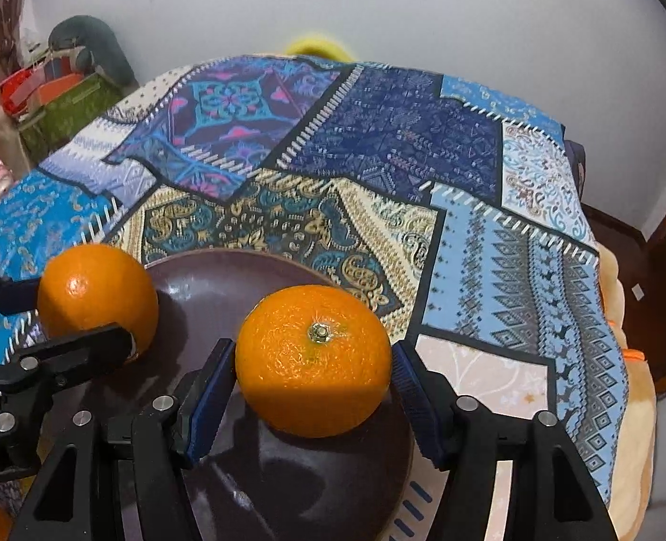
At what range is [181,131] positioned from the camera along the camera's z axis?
0.248 m

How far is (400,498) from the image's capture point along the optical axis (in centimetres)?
9.2

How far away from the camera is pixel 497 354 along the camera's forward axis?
0.149 m

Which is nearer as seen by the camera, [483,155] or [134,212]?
[134,212]

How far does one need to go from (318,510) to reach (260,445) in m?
0.041

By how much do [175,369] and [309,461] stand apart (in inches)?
3.29

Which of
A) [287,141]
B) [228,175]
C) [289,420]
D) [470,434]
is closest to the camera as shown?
[470,434]

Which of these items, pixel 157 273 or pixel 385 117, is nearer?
pixel 157 273

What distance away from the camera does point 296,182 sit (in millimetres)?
233

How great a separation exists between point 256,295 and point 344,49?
109.8cm

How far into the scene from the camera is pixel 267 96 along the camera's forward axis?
11.93 inches

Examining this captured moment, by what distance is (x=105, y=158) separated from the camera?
24.0cm

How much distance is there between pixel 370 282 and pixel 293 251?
54 mm

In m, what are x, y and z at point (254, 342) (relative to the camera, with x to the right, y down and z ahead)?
(-0.028, 0.026, 0.099)

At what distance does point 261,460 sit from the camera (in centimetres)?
11.0

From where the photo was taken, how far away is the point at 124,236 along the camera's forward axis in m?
0.190

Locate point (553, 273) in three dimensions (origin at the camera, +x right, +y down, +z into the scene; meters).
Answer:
(0.187, 0.002, 0.197)

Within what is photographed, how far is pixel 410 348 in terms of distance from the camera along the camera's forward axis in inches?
4.08

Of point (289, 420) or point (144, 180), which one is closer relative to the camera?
point (289, 420)

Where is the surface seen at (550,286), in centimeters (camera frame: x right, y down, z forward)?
(17.6, 1.2, 18.9)

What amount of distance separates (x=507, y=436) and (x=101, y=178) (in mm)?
361

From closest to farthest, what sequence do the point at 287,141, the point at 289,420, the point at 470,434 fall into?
the point at 470,434
the point at 289,420
the point at 287,141

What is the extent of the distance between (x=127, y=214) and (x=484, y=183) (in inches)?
12.35
